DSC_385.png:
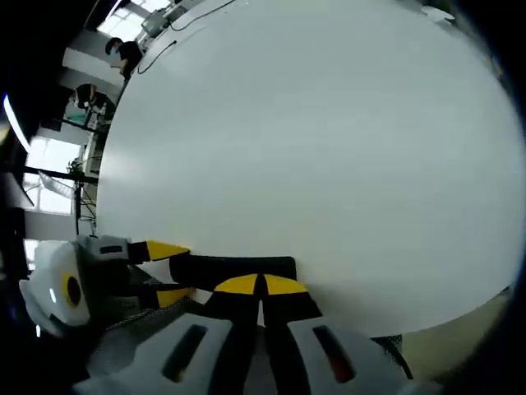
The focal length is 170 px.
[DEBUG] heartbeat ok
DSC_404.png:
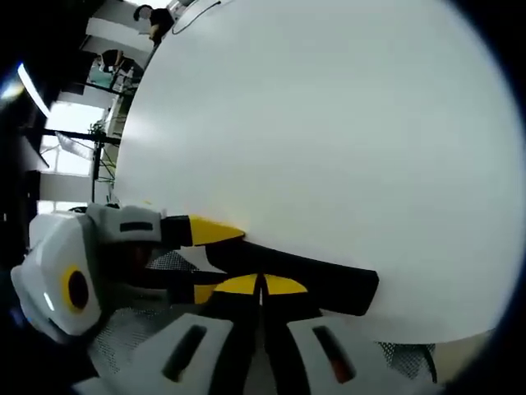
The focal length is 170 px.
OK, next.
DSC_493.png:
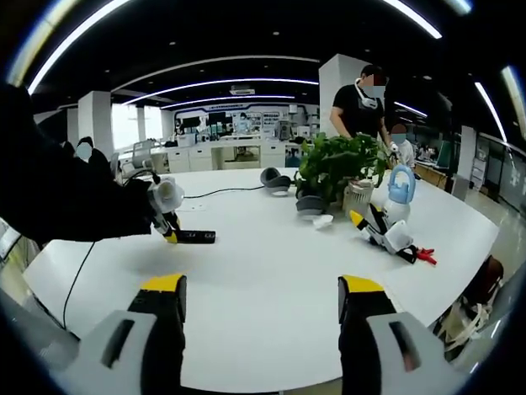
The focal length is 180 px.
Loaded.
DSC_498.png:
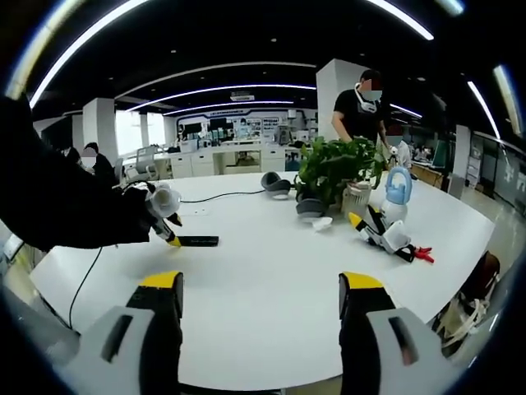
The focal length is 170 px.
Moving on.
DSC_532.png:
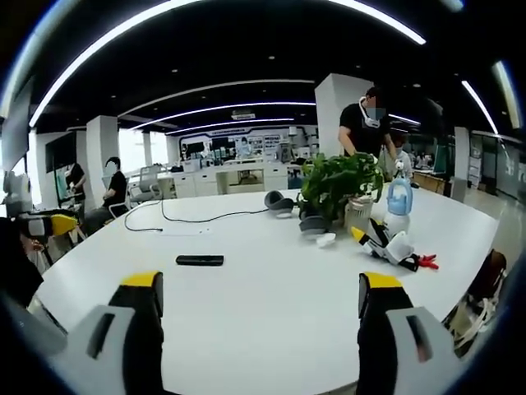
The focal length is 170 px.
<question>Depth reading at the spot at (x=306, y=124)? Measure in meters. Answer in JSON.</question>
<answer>{"answer_m": 4.593}</answer>
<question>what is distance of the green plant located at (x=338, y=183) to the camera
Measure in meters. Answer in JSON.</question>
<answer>{"answer_m": 0.570}</answer>
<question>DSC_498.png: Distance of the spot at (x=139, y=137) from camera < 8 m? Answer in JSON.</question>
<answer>{"answer": true}</answer>
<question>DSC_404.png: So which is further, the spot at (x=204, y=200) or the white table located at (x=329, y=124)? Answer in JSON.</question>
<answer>{"answer": "spot at (x=204, y=200)"}</answer>
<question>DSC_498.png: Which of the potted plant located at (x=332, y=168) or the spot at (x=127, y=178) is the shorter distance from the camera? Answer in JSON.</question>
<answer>{"answer": "potted plant located at (x=332, y=168)"}</answer>
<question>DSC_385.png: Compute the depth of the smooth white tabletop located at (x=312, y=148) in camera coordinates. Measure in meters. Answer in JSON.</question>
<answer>{"answer_m": 0.133}</answer>
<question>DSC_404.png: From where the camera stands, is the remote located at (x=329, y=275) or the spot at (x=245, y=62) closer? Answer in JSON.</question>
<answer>{"answer": "remote located at (x=329, y=275)"}</answer>
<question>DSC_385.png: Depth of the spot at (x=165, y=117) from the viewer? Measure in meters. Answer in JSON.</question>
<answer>{"answer_m": 0.242}</answer>
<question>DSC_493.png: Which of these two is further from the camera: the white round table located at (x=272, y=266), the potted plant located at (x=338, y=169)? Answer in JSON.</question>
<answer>{"answer": "potted plant"}</answer>
